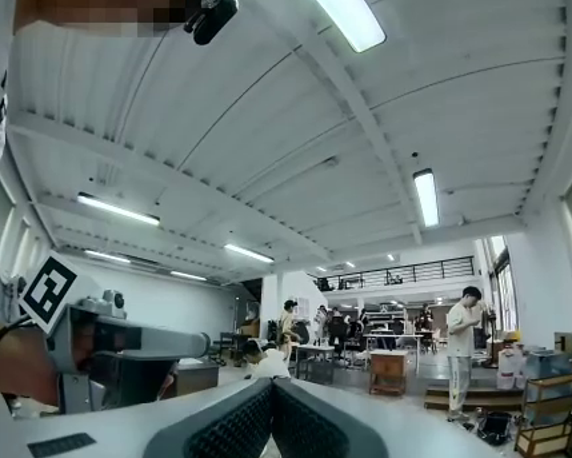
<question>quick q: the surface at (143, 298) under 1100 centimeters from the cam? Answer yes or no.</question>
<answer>yes</answer>
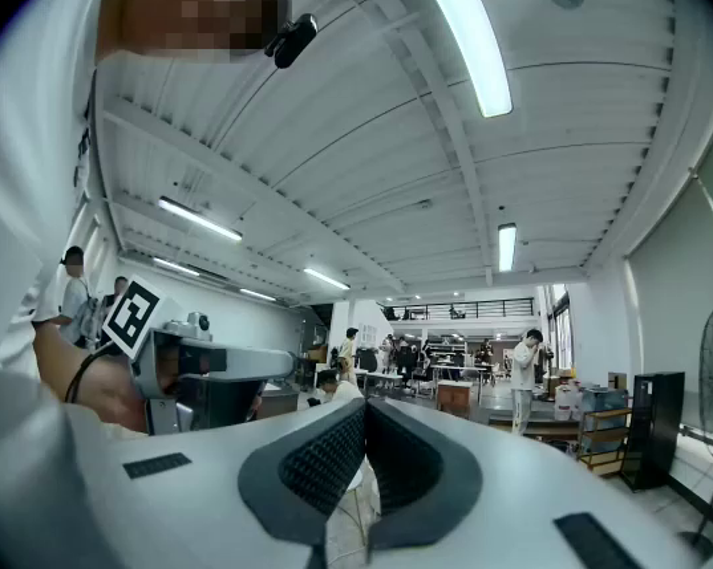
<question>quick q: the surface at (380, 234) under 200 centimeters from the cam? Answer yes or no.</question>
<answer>no</answer>
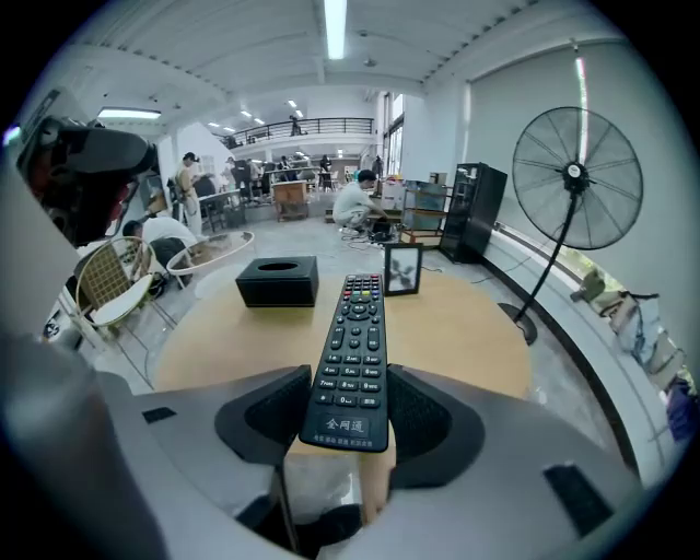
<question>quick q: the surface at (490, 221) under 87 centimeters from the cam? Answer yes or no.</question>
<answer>no</answer>
